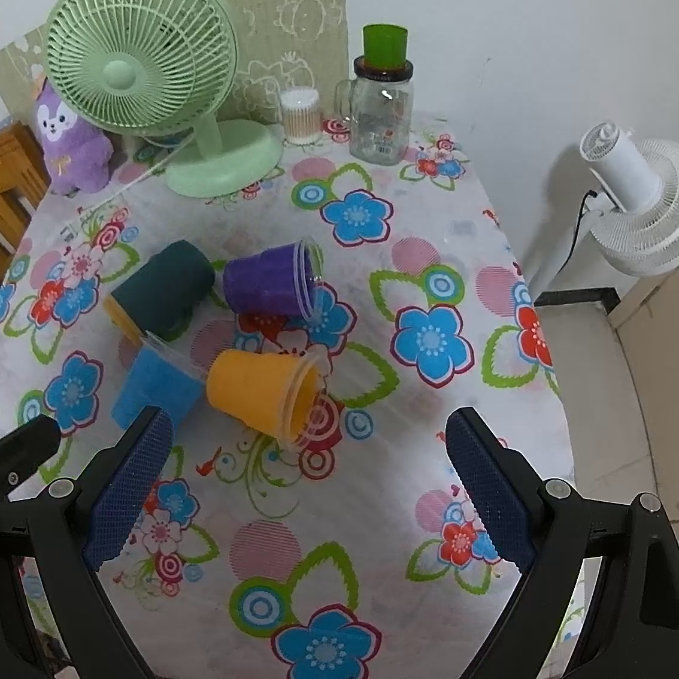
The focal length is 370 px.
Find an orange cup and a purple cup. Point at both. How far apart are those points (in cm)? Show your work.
Orange cup: pixel (276, 393), depth ≈ 25.2 cm
Purple cup: pixel (273, 282), depth ≈ 31.2 cm
Offset in the image plane ≈ 8.2 cm
Depth offset = 31.2 - 25.2 = 6.0 cm
Straight-line distance = √(offset in the image plane² + depth offset²) = √(8.2² + 6.0²) = 10.2 cm
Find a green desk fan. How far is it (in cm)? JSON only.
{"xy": [139, 48], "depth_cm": 24.1}
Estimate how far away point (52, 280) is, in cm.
41.7
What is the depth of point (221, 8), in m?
0.236
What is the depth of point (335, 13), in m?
0.392
